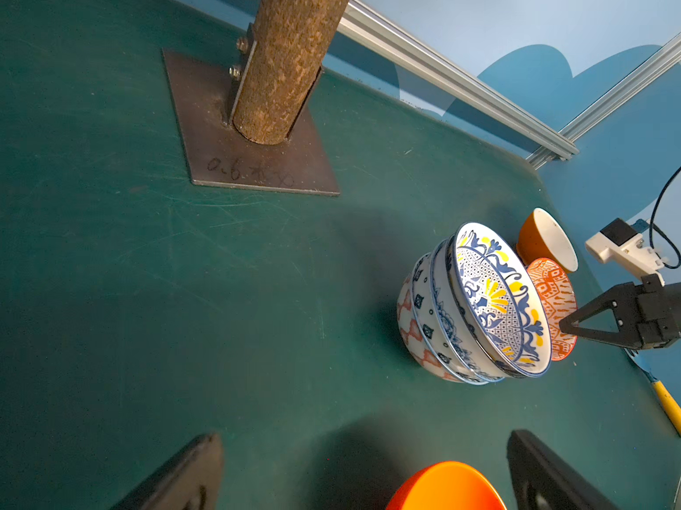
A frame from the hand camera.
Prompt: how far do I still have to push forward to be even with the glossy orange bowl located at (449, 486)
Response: Around 1.9in to go.

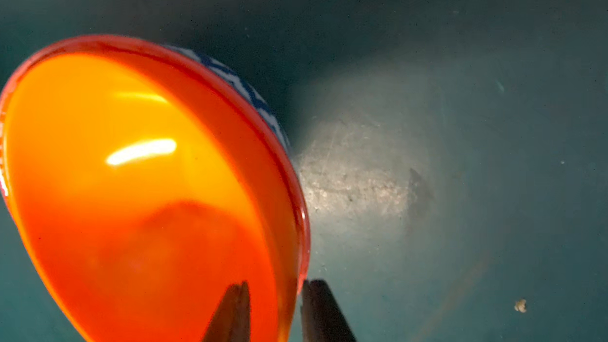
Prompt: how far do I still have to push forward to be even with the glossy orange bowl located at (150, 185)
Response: Around 2.1in to go.

